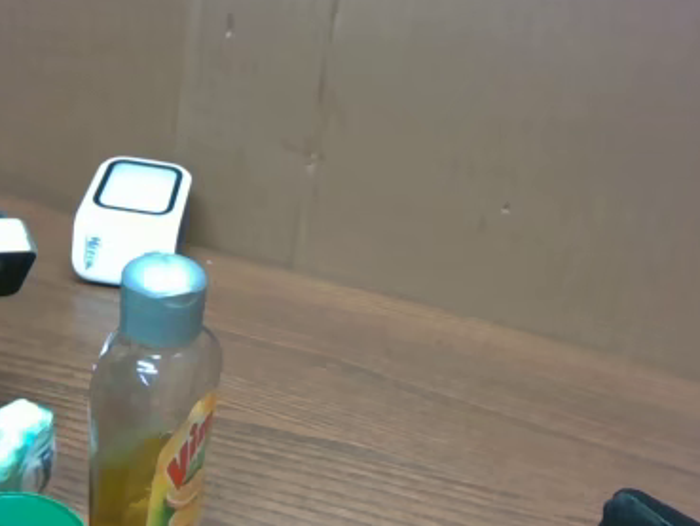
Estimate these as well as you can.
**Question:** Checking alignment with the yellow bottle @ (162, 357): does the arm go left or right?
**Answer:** Left

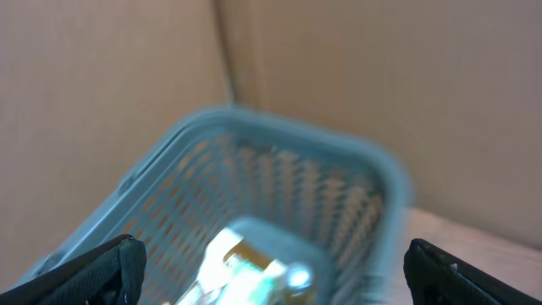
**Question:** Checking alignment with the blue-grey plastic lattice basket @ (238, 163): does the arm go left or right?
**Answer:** Left

